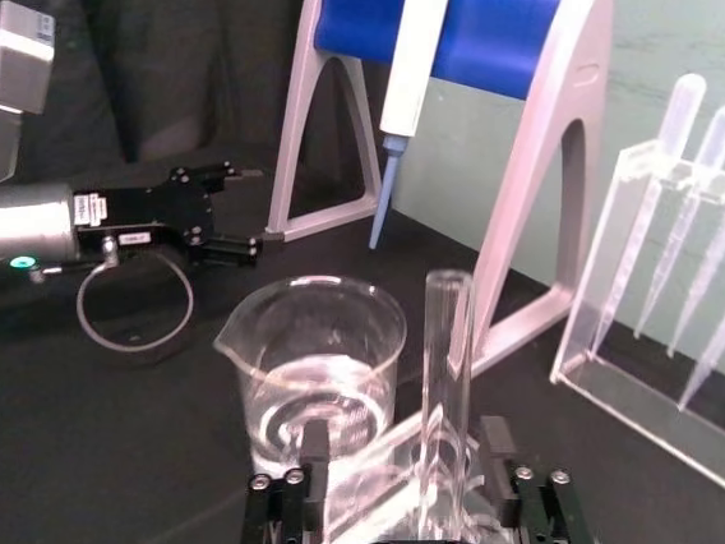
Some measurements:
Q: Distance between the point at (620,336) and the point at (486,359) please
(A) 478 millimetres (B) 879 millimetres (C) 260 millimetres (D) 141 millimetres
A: (D)
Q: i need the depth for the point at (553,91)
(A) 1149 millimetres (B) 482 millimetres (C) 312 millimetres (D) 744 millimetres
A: (C)
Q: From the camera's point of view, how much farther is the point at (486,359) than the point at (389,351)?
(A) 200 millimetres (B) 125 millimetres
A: (B)
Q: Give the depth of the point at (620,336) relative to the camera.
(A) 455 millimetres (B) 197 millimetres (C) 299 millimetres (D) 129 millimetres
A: (A)
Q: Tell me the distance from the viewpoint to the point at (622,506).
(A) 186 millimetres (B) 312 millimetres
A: (B)
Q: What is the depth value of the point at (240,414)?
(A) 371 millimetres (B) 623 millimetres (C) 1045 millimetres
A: (A)
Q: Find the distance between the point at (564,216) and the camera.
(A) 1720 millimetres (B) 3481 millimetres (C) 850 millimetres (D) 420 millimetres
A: (D)
